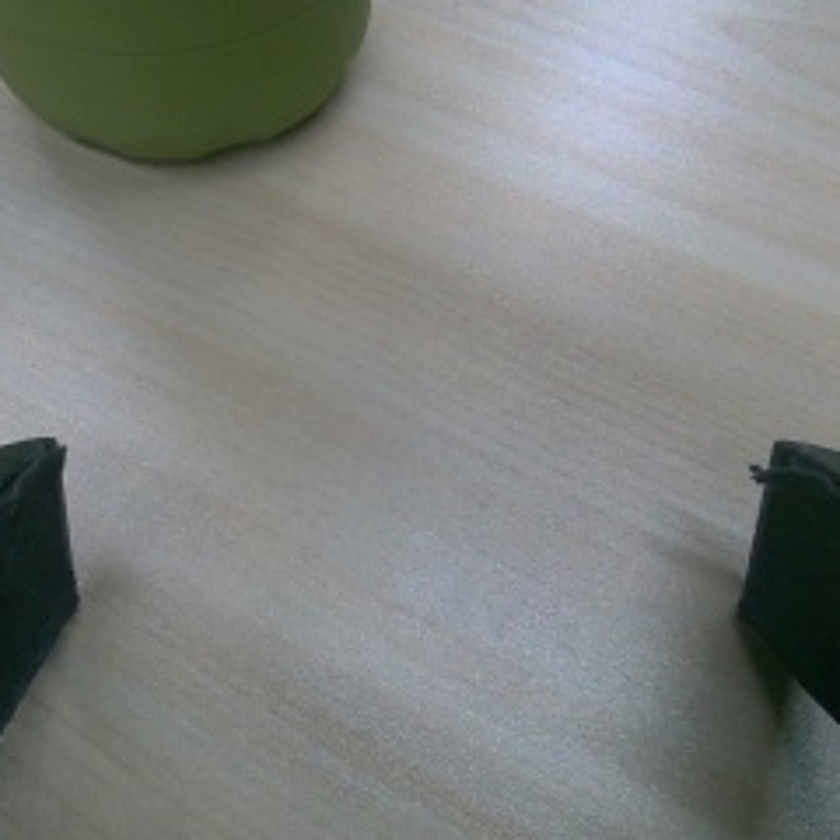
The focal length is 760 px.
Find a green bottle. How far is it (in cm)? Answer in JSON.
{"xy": [169, 78], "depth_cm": 11.7}
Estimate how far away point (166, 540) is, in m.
0.10
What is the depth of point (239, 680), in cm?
9.7
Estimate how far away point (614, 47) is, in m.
0.15
